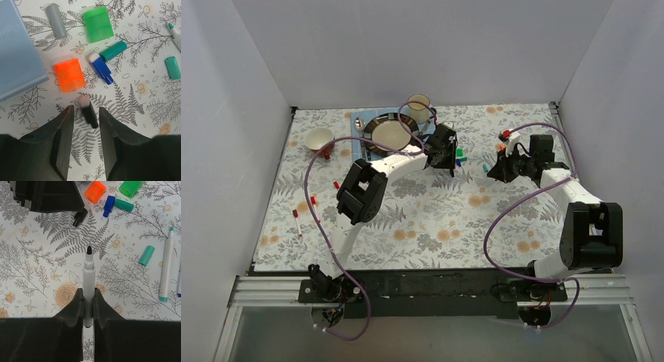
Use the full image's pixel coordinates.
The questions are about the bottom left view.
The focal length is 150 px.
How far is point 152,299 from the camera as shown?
0.22 m

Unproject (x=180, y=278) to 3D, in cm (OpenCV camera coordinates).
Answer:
(13.0, 1.0, 21.3)

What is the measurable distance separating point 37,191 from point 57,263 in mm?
126

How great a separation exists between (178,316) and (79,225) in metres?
0.21

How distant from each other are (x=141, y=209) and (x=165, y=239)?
0.06 m

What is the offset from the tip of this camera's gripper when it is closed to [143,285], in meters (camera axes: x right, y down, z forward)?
(0.082, 0.001, 0.078)

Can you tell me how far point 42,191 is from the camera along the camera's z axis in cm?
16.4

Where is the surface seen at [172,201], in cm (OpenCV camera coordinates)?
(12.7, -10.8, 22.9)

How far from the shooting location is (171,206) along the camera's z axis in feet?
0.75

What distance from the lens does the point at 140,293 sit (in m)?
0.23

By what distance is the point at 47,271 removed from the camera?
10.60 inches

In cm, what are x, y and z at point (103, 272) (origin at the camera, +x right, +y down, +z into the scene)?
(2.1, 0.2, 24.4)

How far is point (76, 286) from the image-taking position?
25.3cm

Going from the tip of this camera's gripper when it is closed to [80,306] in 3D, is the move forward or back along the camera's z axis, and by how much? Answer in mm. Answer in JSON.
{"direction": "back", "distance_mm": 52}

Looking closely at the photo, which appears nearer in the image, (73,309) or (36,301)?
(73,309)

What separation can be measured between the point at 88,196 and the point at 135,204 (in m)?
0.08

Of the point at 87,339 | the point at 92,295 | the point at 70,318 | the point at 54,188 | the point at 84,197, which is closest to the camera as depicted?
the point at 70,318

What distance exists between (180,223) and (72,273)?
188mm

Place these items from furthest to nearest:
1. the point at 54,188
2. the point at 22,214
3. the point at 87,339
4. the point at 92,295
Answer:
1. the point at 22,214
2. the point at 87,339
3. the point at 54,188
4. the point at 92,295

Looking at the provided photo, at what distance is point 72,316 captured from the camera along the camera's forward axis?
80 millimetres

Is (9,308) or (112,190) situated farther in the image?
(9,308)

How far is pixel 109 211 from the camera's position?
0.801 feet

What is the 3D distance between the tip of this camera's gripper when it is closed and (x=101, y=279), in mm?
97

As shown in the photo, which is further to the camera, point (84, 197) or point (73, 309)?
point (84, 197)

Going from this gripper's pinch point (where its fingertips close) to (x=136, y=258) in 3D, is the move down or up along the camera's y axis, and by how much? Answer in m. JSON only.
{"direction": "up", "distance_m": 0.041}

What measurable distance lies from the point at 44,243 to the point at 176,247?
0.730 feet

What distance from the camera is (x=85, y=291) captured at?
0.12 metres
